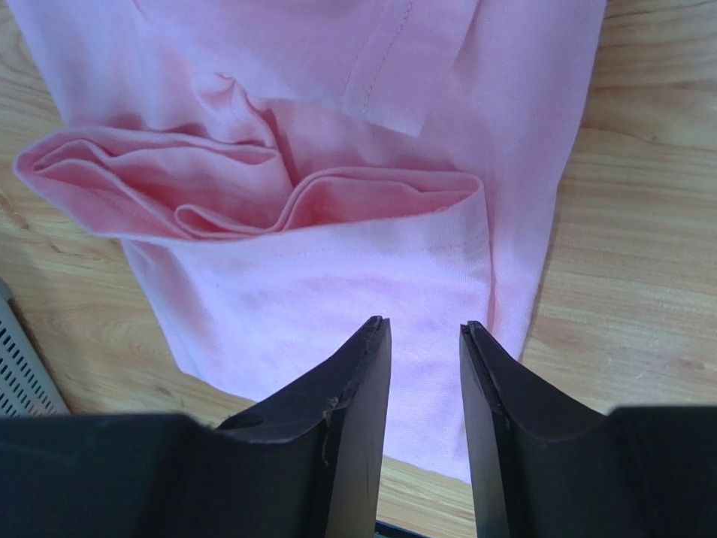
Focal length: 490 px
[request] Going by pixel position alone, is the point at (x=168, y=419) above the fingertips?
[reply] No.
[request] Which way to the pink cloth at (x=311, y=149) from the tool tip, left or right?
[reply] I'm going with left.
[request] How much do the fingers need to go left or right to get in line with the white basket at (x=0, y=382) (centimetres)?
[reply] Roughly 32.8 cm to the left for the white basket at (x=0, y=382).
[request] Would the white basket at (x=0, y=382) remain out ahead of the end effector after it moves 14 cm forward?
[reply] No
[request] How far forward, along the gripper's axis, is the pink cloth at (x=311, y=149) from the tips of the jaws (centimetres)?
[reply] About 5.8 cm.
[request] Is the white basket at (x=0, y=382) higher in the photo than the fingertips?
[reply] No.
